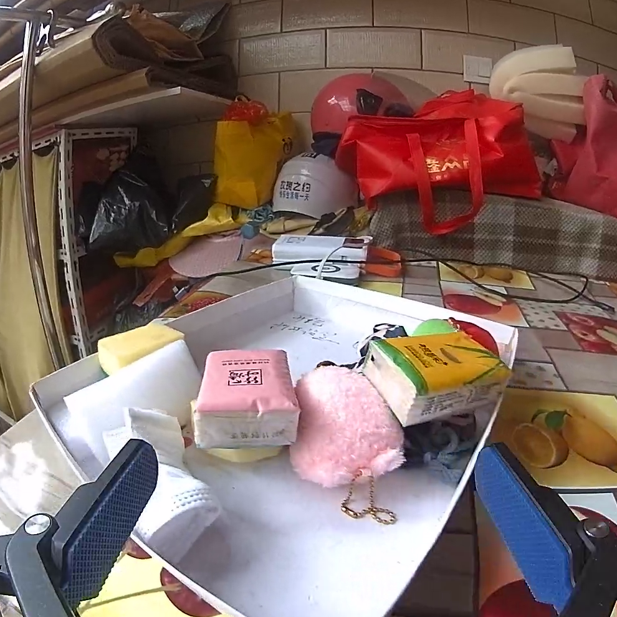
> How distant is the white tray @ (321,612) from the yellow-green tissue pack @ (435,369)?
5.1 inches
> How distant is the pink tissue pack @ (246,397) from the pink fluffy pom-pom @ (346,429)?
2.0 inches
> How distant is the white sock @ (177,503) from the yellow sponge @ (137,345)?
5.2 inches
